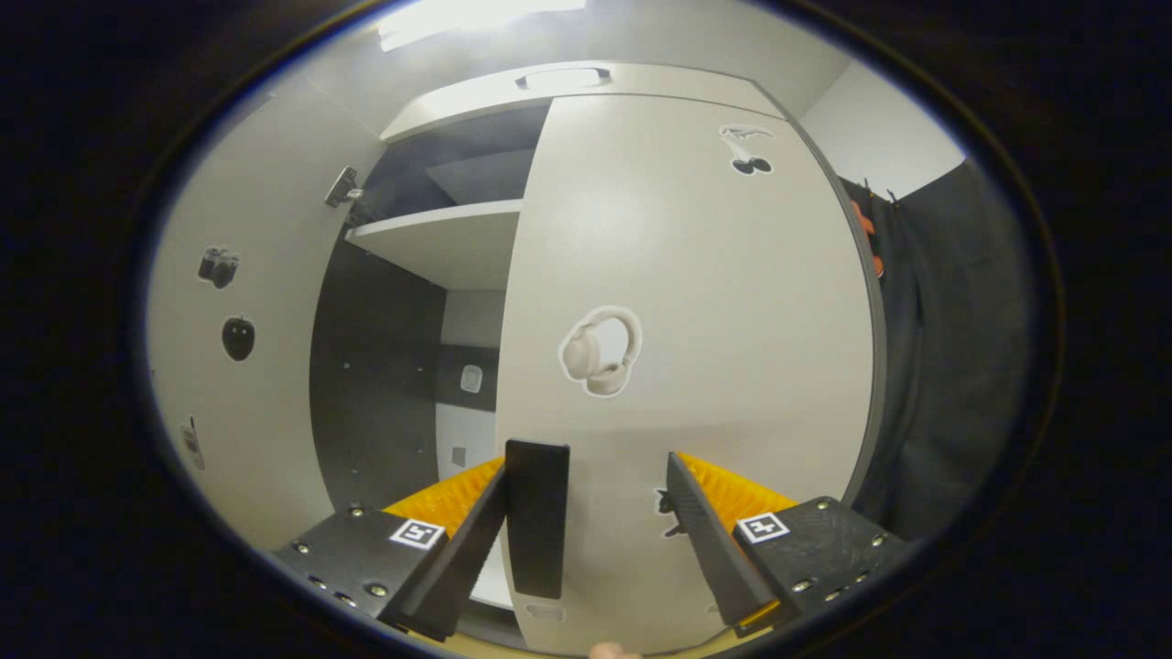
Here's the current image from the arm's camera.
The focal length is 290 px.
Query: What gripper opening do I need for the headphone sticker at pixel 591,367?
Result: About 4.2 cm
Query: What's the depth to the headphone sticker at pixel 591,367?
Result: About 15.9 cm
